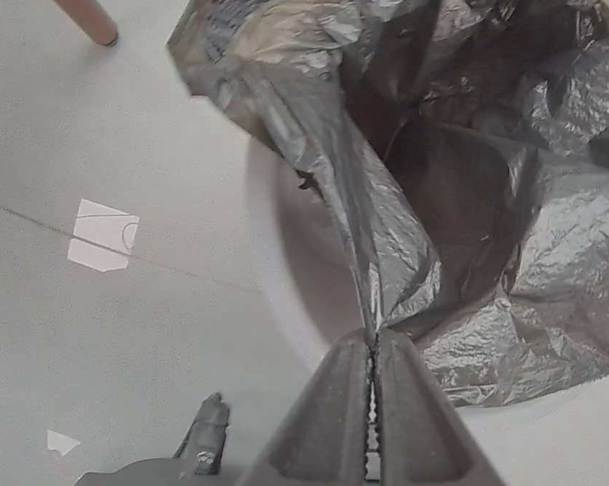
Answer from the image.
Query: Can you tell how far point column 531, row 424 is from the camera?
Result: 43.3 centimeters
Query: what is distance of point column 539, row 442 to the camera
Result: 43.7 centimeters
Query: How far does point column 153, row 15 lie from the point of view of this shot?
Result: 32.2 centimeters
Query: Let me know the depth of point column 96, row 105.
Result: 33.3 centimeters
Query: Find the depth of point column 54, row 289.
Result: 35.9 centimeters
